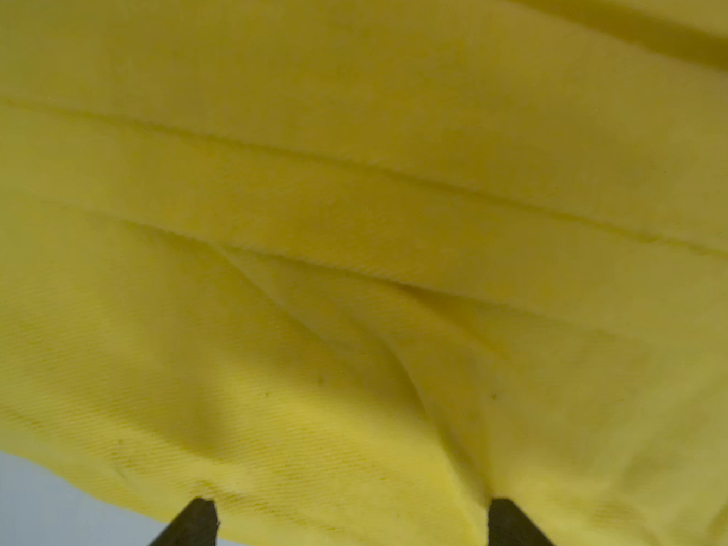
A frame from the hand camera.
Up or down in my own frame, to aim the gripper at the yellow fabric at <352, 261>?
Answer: Move up.
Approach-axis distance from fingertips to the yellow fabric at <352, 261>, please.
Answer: Close to 2.5 centimetres.
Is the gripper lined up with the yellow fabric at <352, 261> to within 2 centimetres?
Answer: No
